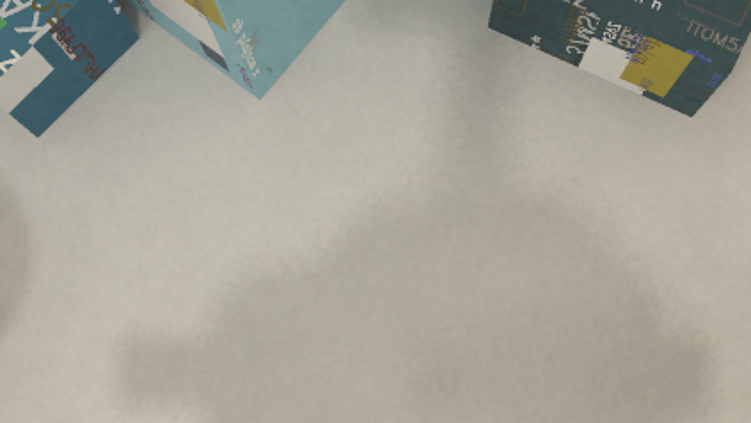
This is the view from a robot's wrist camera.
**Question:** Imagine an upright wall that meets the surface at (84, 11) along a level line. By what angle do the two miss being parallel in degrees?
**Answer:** 1 deg

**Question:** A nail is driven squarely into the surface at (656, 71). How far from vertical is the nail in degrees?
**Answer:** 90 deg

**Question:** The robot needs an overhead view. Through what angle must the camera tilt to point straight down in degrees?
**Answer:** 16 deg

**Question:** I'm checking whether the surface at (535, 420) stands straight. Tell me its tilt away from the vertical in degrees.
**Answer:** 90 deg

